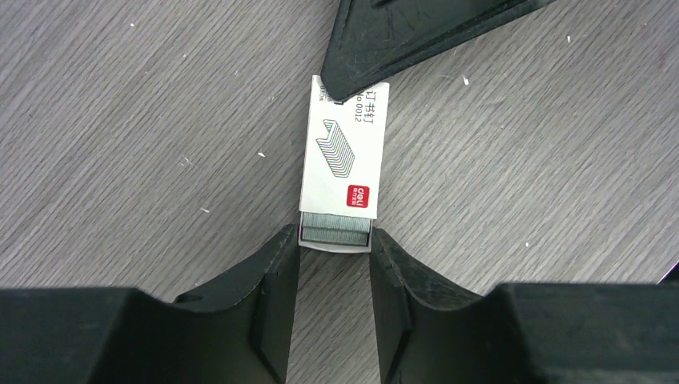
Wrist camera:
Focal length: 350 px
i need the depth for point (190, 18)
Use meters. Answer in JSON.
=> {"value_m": 0.148}
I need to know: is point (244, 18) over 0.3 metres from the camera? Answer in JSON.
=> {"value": false}
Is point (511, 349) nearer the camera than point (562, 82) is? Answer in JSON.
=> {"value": true}
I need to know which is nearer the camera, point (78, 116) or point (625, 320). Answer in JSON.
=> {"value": "point (625, 320)"}
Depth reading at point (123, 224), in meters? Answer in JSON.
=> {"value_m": 0.150}
